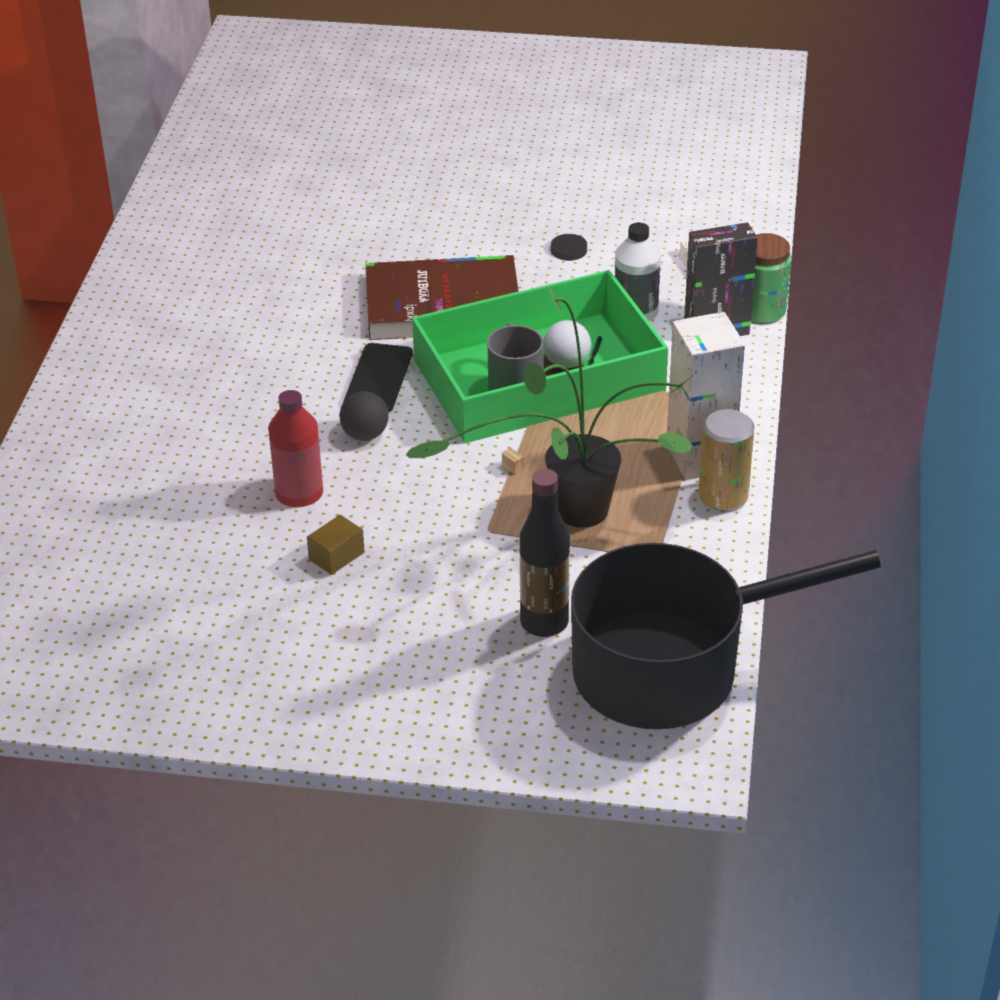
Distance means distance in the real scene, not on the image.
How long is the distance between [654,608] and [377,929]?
979mm

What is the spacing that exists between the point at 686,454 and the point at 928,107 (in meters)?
2.665

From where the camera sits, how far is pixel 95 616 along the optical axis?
2.646 meters

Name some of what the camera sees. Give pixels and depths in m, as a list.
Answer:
- block (512, 461): 2.825 m
- jar (771, 278): 3.025 m

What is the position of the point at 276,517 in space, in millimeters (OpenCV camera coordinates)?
(-290, 23, 2781)

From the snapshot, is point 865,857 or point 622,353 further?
point 865,857

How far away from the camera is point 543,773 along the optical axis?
2444mm

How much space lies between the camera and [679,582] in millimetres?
2593

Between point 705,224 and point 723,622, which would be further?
point 705,224

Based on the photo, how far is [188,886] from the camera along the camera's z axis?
11.220 ft

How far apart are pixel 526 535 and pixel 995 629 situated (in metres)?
0.628

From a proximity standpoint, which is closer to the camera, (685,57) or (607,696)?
(607,696)

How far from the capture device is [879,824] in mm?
3498

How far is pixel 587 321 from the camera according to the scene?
3088mm

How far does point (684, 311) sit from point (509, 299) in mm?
253

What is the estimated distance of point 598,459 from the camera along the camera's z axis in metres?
2.721

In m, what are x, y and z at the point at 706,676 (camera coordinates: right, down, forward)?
(0.237, 0.202, 2.455)

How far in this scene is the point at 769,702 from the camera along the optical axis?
12.159 feet
